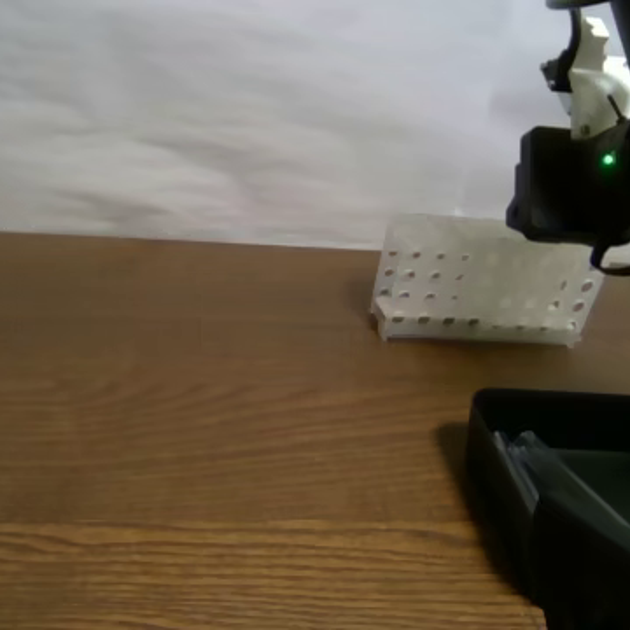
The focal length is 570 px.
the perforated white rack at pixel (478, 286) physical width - 104 millimeters
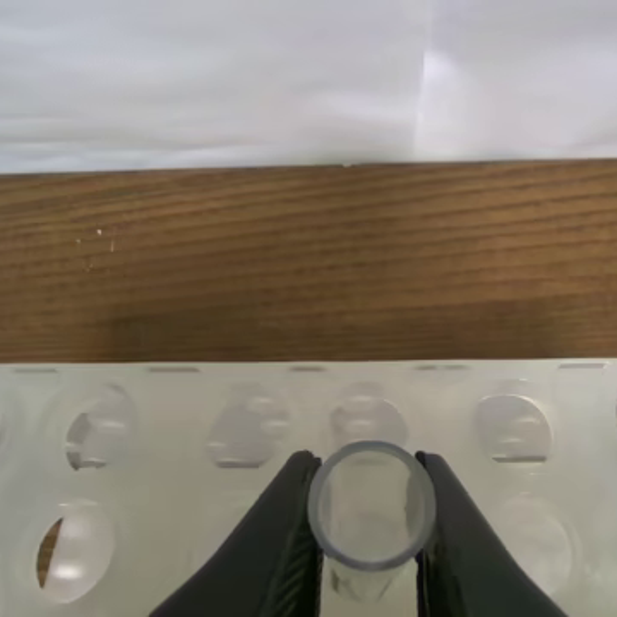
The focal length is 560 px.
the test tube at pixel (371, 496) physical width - 17 millimeters
